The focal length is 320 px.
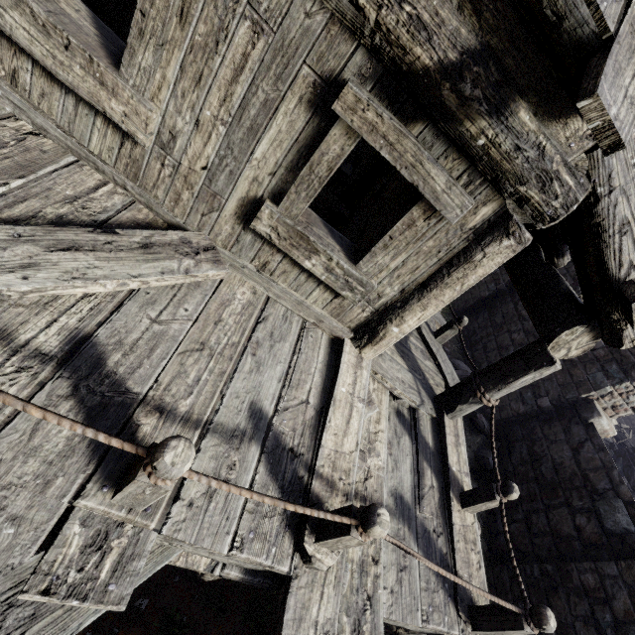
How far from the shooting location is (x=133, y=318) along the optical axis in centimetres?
244

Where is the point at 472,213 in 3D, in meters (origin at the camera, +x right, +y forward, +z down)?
(1.34, 2.73, -0.89)

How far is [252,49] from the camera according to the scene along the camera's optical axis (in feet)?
7.25

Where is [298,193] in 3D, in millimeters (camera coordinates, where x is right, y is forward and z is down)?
(-168, 2756, -1072)

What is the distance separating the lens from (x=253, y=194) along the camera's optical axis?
287 centimetres

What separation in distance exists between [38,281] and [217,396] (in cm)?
145

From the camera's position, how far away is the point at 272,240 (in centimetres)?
302

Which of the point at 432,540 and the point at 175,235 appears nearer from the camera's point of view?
the point at 175,235

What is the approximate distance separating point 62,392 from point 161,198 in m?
1.89

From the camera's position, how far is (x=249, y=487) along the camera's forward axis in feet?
8.05

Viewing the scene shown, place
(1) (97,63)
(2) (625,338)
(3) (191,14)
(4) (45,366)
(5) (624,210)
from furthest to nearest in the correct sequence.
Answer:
(2) (625,338)
(5) (624,210)
(1) (97,63)
(3) (191,14)
(4) (45,366)

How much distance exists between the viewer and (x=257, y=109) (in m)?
2.44

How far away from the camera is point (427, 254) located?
119 inches

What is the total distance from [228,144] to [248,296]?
142 centimetres

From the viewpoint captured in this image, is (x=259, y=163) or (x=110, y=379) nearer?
(x=110, y=379)

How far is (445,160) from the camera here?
2.51m

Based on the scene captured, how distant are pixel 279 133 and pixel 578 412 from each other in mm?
9557

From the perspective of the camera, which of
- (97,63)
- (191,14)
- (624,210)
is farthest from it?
(624,210)

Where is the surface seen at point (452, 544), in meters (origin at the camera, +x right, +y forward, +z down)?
(1.57, 3.69, 2.63)

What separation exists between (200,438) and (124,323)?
3.38 ft

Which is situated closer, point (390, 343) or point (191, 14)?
point (191, 14)

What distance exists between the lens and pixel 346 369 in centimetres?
365

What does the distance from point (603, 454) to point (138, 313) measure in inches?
378
